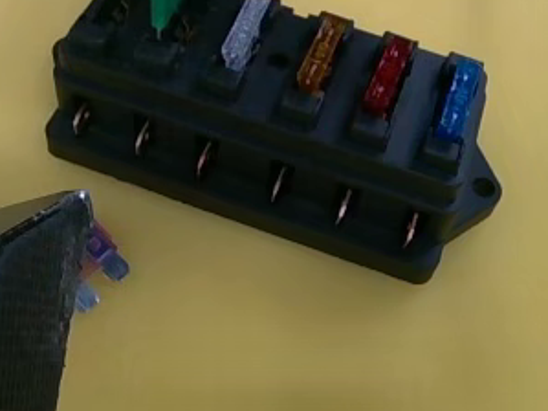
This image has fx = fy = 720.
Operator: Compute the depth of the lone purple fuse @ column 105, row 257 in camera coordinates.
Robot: Roughly 16.3 cm
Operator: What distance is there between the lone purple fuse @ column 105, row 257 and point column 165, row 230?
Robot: Roughly 1.6 cm
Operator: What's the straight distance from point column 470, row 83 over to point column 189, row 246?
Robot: Roughly 7.4 cm
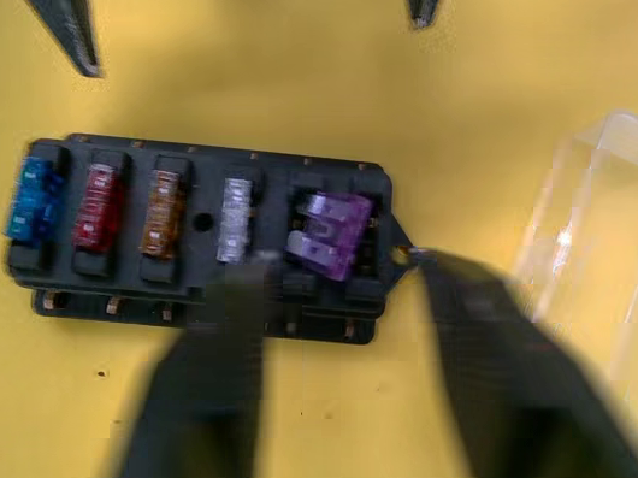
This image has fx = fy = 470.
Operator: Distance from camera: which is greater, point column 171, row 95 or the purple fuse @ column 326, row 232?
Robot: Point column 171, row 95
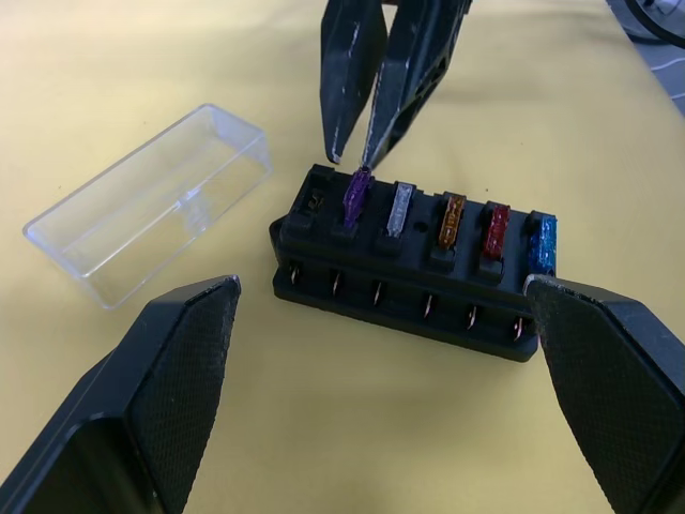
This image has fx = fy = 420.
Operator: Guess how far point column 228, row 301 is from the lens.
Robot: Roughly 9.7 cm
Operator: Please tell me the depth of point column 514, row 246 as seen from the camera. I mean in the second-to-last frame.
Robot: Roughly 13.8 cm
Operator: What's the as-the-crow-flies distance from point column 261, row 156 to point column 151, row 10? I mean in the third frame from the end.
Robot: Roughly 4.0 cm
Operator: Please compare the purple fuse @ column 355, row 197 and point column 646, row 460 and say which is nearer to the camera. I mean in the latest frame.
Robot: Point column 646, row 460
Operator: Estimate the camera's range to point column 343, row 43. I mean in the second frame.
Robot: Roughly 14.3 cm
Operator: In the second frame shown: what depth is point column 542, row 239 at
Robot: Roughly 14.0 cm
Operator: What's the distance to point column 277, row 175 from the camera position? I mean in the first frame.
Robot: Roughly 16.6 cm
